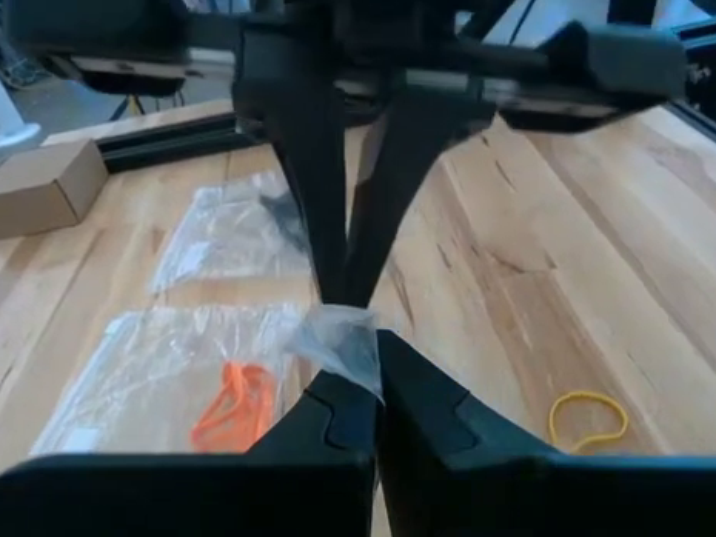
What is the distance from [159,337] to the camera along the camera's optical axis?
1.175 ft

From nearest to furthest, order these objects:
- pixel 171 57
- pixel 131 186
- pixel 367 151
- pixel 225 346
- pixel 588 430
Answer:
1. pixel 171 57
2. pixel 367 151
3. pixel 588 430
4. pixel 225 346
5. pixel 131 186

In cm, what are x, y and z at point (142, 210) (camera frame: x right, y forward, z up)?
(-22.7, 51.0, 6.2)

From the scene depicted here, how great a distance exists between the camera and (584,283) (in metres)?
0.343

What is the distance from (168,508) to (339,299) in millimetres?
118

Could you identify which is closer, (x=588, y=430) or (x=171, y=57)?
(x=171, y=57)

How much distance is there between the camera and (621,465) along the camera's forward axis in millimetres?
36

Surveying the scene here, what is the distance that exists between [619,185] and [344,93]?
1.135 feet

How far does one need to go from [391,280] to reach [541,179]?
177mm

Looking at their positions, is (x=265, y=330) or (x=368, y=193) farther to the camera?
(x=265, y=330)

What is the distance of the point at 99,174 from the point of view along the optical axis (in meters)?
0.562

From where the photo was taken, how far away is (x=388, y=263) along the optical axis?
1.271 feet

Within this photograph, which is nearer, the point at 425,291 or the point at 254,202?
the point at 425,291

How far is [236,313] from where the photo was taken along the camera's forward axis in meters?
0.366

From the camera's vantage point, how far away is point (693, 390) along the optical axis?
0.274 m

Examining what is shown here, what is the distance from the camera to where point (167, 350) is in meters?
0.347

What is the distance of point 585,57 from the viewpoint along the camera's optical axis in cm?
14.1

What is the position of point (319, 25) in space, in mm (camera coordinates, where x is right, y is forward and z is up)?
(-11, 136, 67)

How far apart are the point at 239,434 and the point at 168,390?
0.222 feet

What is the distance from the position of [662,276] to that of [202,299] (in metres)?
0.327

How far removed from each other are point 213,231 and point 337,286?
0.328m

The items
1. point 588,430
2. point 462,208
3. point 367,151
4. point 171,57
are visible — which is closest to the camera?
point 171,57

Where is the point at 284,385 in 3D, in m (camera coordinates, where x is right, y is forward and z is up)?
(-0.047, 0.311, -0.073)
